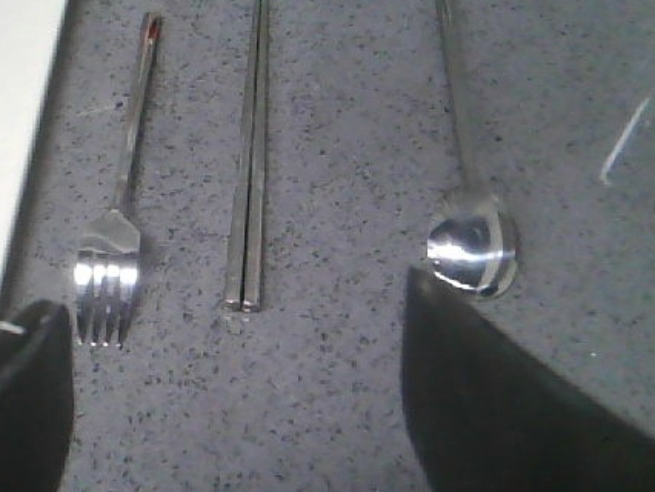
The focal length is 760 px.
**Question:** In terms of horizontal position, is the shiny silver fork at (106, 268) to the right of the gripper? Write 1 for yes and 0 for no.
**Answer:** 0

**Question:** Hey, is the spoon at (472, 239) off to the left of your fingertips? Write 1 for yes and 0 for no.
**Answer:** 0

